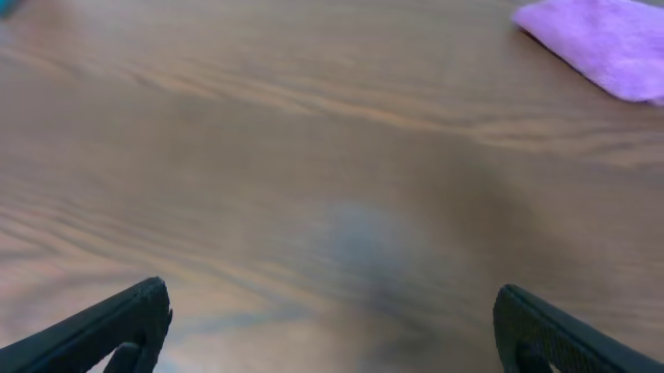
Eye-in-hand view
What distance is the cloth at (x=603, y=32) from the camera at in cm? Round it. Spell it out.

thirty-four centimetres

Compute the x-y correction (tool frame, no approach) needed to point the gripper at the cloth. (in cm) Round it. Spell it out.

right twenty-eight centimetres and up seven centimetres

